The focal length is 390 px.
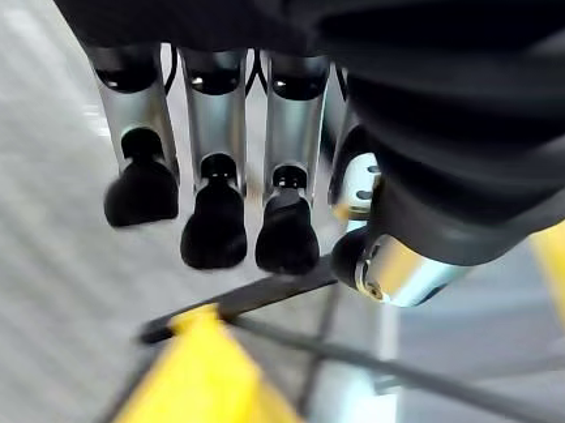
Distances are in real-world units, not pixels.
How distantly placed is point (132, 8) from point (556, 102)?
77 millimetres

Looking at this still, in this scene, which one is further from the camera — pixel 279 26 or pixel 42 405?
pixel 42 405

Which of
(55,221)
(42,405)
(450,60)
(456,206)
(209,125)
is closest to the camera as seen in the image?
(450,60)

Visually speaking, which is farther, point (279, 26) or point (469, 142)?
point (279, 26)

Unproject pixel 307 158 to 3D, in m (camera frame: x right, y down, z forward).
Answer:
(0.010, -0.020, 0.150)

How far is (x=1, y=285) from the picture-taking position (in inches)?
23.07

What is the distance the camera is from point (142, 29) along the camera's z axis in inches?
3.46

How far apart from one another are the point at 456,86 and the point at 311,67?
84mm

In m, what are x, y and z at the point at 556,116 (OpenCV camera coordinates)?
(0.036, -0.012, 0.050)

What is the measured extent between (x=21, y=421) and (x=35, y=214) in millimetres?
316

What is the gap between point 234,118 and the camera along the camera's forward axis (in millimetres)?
145

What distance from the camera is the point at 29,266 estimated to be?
24.49 inches

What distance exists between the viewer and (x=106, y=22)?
87 mm

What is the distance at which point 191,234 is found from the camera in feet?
0.479

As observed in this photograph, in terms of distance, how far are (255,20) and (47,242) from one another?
27.38 inches

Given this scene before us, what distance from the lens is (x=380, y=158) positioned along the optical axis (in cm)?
7.8

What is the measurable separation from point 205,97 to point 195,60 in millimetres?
14

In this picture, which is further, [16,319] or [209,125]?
[16,319]

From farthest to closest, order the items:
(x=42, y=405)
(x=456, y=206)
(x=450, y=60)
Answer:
(x=42, y=405) > (x=456, y=206) > (x=450, y=60)

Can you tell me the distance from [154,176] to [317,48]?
0.077m

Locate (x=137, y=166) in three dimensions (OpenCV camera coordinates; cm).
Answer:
(-4.5, -1.4, 12.8)

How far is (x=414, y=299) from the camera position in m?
0.122

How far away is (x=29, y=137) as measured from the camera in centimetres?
72.7
